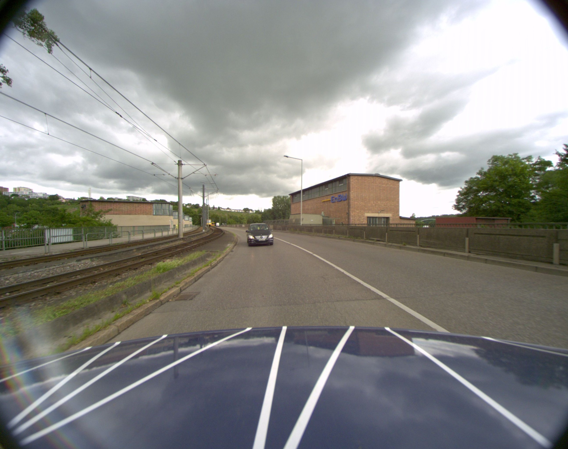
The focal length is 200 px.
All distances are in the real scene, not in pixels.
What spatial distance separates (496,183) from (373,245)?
36.7 meters

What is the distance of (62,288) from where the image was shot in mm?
5453

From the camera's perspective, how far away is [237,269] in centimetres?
773

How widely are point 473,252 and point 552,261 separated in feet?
6.12

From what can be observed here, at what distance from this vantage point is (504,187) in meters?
31.6

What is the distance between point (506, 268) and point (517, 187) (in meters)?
39.9

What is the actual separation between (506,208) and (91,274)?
48.0 m

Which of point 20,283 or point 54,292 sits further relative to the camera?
point 20,283

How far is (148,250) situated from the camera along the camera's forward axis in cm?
1205

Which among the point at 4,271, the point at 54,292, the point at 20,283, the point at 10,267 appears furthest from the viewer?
the point at 10,267

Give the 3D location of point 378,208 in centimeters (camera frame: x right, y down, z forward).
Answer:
(1541, -297, 3273)

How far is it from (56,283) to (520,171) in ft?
173

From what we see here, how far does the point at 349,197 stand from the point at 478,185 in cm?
2685

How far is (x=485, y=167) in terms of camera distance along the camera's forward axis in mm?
39079

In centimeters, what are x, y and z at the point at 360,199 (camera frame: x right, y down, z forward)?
(1183, -432, 3128)

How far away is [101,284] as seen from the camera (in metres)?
5.29

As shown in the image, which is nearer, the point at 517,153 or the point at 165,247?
the point at 165,247

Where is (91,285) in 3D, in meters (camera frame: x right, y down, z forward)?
(-5.01, 1.51, 5.15)

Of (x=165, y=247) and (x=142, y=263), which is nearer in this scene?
(x=142, y=263)

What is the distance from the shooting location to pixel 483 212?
34.2 metres

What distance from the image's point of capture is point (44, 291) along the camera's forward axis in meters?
5.24

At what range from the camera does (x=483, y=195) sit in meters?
33.7

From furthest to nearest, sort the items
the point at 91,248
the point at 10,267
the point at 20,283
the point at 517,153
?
the point at 517,153, the point at 91,248, the point at 10,267, the point at 20,283
